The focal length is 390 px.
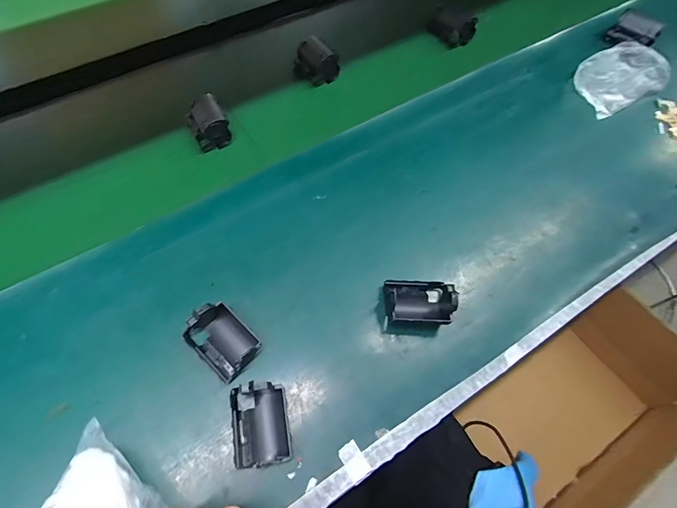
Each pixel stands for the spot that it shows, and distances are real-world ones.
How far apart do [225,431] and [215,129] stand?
1.222 feet

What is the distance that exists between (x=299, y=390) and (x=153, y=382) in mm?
150

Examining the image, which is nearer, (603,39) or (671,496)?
(603,39)

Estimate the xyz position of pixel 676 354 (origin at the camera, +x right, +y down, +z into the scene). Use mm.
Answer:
(653, 197, 832)

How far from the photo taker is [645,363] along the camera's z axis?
896 mm

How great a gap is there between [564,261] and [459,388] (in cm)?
22.3

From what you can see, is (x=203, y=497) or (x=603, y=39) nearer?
(x=203, y=497)

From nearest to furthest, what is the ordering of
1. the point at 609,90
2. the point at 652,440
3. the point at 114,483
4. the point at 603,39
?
the point at 114,483 → the point at 609,90 → the point at 603,39 → the point at 652,440

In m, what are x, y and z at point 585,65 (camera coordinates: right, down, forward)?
(0.388, -0.299, 0.664)

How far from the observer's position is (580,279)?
503mm

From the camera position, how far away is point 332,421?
0.389 meters

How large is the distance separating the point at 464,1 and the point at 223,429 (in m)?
1.468

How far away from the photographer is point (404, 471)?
0.511 metres

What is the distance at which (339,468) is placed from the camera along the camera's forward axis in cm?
36.7

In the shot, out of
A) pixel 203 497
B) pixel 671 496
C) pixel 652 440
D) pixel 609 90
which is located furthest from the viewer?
pixel 671 496

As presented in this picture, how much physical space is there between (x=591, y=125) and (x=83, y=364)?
0.759 m

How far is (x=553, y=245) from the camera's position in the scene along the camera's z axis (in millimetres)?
519

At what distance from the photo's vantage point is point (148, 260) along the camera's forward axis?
16.47 inches

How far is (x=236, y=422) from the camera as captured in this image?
14.37 inches

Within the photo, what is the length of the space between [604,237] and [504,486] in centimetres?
33.5

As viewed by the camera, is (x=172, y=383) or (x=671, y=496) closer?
(x=172, y=383)

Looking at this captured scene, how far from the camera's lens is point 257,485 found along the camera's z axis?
1.151ft

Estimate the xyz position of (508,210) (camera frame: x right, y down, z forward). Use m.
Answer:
(0.221, -0.056, 0.540)
